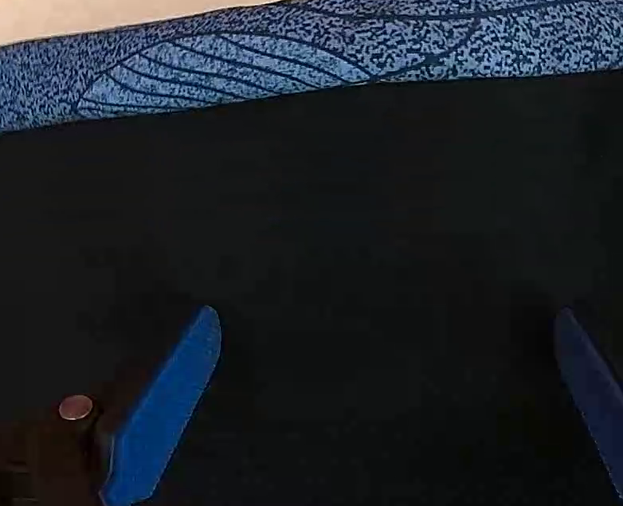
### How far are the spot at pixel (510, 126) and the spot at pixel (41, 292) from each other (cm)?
The direct distance between the spot at pixel (510, 126) and the spot at pixel (41, 292) works out to 14.9 cm.

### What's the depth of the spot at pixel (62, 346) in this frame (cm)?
From the lens, the spot at pixel (62, 346) is about 13.7 cm away.

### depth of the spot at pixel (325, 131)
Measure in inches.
The depth of the spot at pixel (325, 131) is 5.1 in.

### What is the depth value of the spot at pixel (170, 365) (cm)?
The z-distance from the camera to the spot at pixel (170, 365) is 9.3 cm.

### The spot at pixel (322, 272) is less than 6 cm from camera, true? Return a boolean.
False

